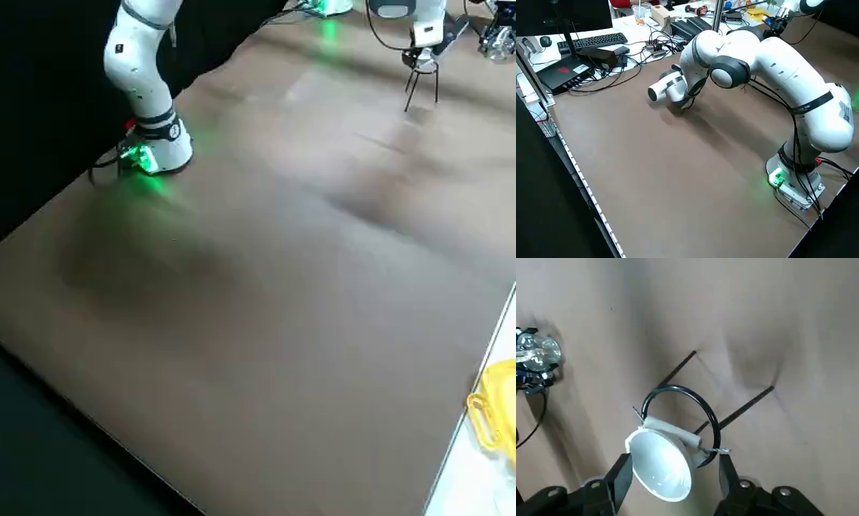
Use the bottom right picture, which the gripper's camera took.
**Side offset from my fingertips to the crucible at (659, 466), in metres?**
Left 0.016 metres

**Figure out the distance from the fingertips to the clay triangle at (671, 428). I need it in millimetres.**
31 millimetres

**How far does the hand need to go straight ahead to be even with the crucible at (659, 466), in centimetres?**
2.3 centimetres

